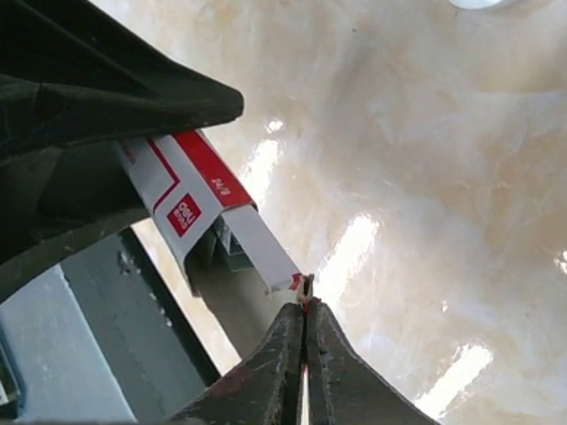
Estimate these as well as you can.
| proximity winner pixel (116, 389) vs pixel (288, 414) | Pixel (288, 414). |
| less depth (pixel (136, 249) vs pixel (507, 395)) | Pixel (507, 395). |
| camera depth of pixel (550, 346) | 6.5 inches. |
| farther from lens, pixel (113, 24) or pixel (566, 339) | Pixel (113, 24). |
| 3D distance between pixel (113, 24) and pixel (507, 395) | 7.0 inches. |
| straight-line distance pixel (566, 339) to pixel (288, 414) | 4.5 inches. |
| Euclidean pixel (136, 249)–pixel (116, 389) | 5.4 inches. |
